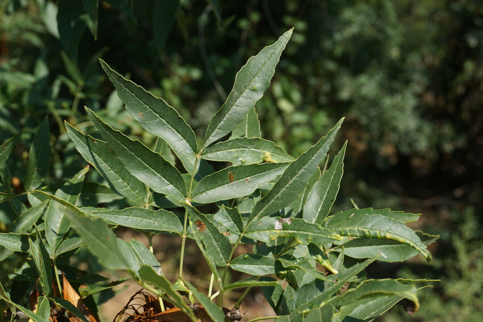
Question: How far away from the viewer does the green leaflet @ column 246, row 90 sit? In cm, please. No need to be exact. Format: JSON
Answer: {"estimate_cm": 19}

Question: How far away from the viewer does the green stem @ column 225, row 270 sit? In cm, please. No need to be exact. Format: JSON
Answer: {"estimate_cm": 18}

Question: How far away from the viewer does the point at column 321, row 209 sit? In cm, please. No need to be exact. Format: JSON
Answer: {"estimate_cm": 19}

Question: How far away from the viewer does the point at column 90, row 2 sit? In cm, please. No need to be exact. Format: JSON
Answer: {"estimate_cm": 25}

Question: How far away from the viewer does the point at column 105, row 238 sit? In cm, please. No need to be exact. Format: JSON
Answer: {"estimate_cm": 15}

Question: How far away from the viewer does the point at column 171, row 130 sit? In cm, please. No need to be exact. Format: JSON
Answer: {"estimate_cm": 19}

